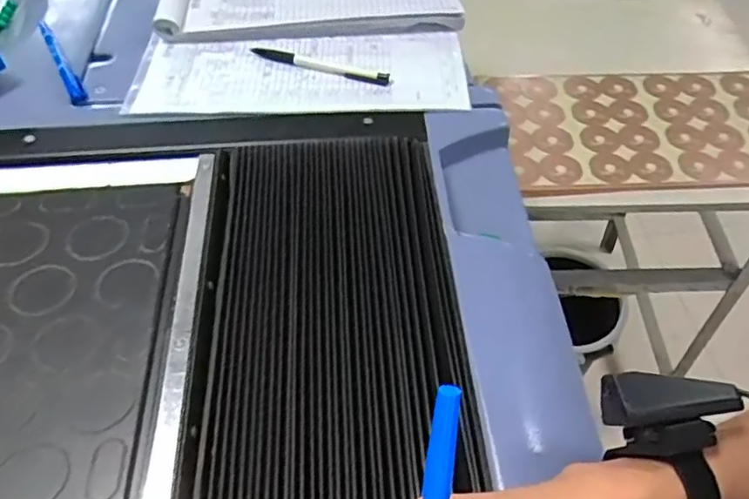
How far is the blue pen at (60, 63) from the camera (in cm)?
56.8
